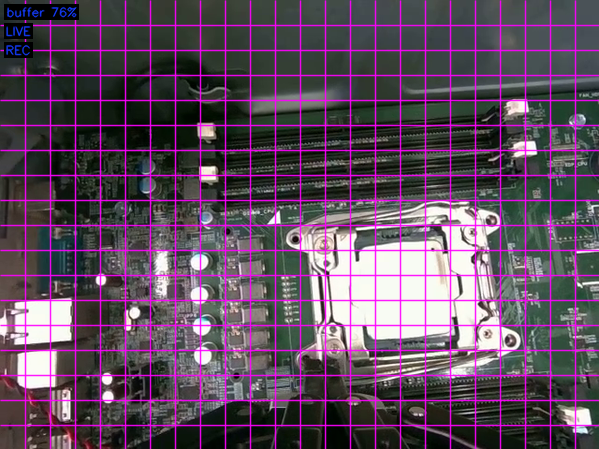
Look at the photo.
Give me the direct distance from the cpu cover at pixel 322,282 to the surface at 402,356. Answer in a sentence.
The straight-line distance between the cpu cover at pixel 322,282 and the surface at 402,356 is 0.048 m.
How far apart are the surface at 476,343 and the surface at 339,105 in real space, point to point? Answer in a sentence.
As the crow flies, the surface at 476,343 to the surface at 339,105 is 0.129 m.
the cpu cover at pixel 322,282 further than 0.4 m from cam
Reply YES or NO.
NO
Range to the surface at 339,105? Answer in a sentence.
The estimated depth of the surface at 339,105 from the camera is 0.184 m.
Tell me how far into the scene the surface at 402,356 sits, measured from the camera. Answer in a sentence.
The distance from the camera to the surface at 402,356 is 0.163 m.
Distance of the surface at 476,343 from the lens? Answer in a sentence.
In this image, the depth of the surface at 476,343 is roughly 0.164 m.
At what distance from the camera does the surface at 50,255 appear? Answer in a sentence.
The camera is separated from the surface at 50,255 by 0.165 m.
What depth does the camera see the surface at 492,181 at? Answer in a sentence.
Along the camera's viewing axis, the surface at 492,181 is 0.178 m out.
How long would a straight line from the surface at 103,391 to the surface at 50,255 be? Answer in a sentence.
In the real scene, the surface at 103,391 and the surface at 50,255 are separated by 0.065 m, point to point.
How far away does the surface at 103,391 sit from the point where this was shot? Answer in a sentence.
The camera sees the surface at 103,391 at a depth of 0.155 m.
